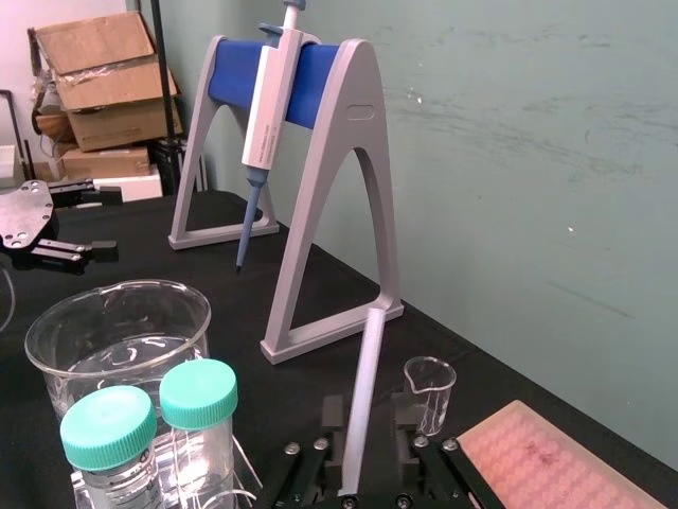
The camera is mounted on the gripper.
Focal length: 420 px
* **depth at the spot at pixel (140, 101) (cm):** 161.1
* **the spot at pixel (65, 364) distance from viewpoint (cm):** 23.5
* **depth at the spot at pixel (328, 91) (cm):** 32.2
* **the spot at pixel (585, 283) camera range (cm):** 58.7
